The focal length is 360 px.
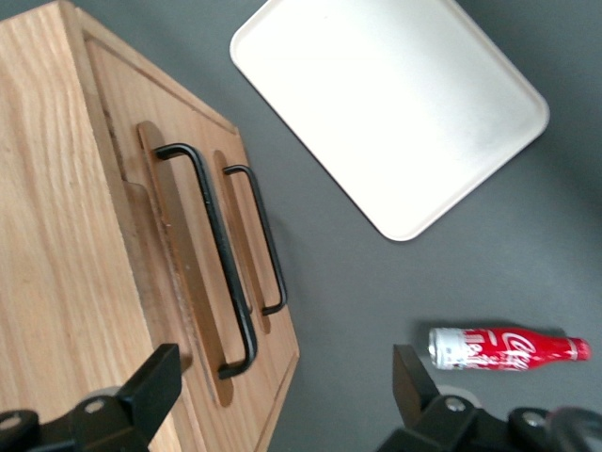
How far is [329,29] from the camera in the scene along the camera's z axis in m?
0.50

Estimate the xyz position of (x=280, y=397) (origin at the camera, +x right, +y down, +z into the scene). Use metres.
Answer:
(-0.027, 0.189, 0.399)

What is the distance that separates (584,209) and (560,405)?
0.27 m

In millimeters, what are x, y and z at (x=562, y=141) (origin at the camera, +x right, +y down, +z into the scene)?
(335, -110, 467)

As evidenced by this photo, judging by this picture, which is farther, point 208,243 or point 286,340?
point 286,340

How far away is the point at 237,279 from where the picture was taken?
0.26 metres

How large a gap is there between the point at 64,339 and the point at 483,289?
1.569 feet

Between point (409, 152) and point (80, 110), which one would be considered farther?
point (409, 152)

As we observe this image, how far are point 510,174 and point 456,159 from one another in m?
0.07

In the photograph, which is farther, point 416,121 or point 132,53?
point 416,121

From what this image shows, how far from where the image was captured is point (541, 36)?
463 mm

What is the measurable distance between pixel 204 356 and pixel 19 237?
0.13m

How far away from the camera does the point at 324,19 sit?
0.50 m

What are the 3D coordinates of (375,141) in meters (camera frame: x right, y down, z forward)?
(0.097, -0.116, 0.497)

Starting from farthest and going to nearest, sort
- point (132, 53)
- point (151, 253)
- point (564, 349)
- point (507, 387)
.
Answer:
point (507, 387)
point (564, 349)
point (132, 53)
point (151, 253)

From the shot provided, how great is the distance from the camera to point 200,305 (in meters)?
0.26

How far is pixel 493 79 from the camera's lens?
47.2 centimetres

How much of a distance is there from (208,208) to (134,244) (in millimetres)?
58

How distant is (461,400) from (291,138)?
458 mm

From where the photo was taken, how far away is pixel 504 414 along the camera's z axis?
1.633ft

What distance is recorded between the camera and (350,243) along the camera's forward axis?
51.4cm

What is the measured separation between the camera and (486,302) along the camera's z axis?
493 mm

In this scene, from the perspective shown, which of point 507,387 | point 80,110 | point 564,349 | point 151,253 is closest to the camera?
point 80,110
